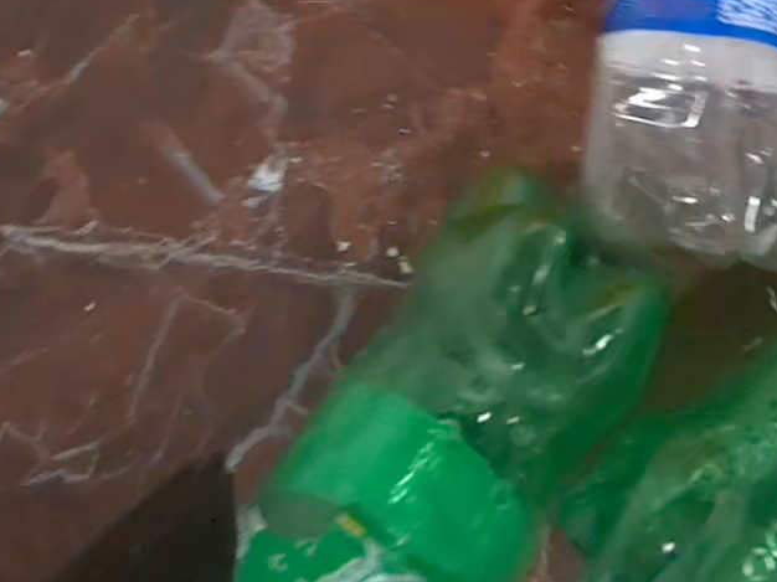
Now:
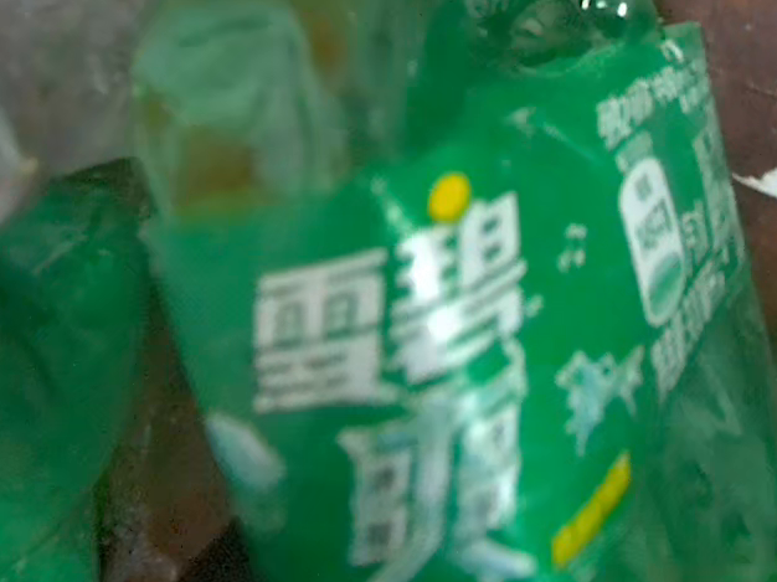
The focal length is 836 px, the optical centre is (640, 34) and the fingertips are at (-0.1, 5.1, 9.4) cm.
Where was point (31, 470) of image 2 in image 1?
[636, 363]
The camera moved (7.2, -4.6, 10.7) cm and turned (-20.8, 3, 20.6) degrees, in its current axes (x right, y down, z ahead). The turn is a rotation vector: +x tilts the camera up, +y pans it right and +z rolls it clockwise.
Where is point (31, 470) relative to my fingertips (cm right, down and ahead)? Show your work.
In image 1: (636, 363)
Lens distortion: small
Without the rotation = (636, 363) rotated by (20.8, -3, -20.6) degrees = (650, 39)
Shift in x = 650 - 31 = 619 px
Pixels from centre = 650 - 640 = 10 px
Depth = (focal length · move right - pixels from centre · move ahead) / shift = (836 · 7.2 - 10 · 10.7) / 619 = (6019.2 - 107) / 619 = 5912.2 / 619 = 9.6 cm
Right of the camera ≈ -7.0 cm
Down from the camera ≈ 4.7 cm
From the fingertips = (right, down, depth) - fingertips = (-7.0, 4.7, 9.6) - (-0.1, 5.1, 9.4) = (-6.9, -0.4, 0.2) cm
Between the fingers? no
